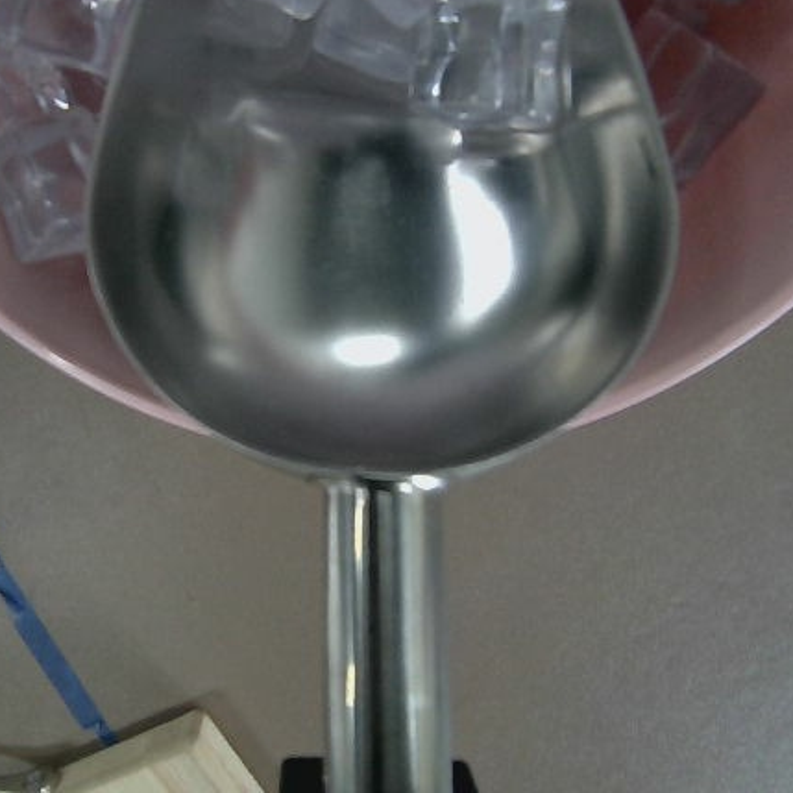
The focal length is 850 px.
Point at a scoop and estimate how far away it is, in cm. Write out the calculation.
Position in the image: (381, 292)
Edge pixels: (150, 380), (630, 361)
Apparent size = sqrt((630 - 150)^2 + (380 - 361)^2) = 480 px
Real size ≈ 7.5 cm
Depth = focal length * real size / apparent size = 850 * 7.5 / 480 = 13.3 cm
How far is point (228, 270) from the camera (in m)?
0.13
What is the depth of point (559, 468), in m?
0.26
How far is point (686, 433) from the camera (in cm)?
25.2
